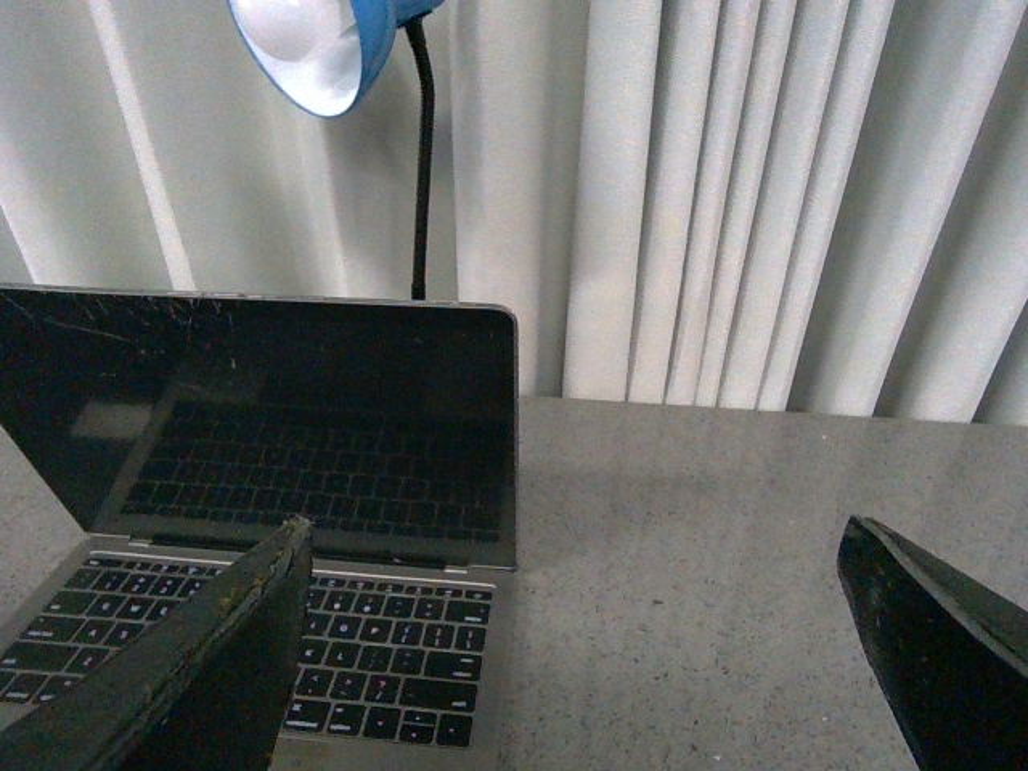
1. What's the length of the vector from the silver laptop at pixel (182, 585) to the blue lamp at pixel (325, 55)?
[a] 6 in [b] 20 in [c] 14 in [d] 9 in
c
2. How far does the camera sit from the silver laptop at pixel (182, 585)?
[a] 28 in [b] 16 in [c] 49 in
b
